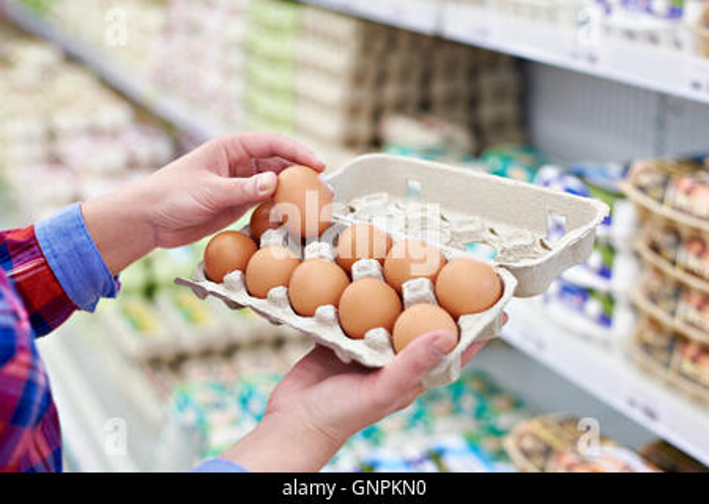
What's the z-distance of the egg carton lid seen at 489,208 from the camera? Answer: ~34.9 inches
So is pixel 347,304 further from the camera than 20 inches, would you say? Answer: yes
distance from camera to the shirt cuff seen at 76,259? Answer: ~35.7 inches
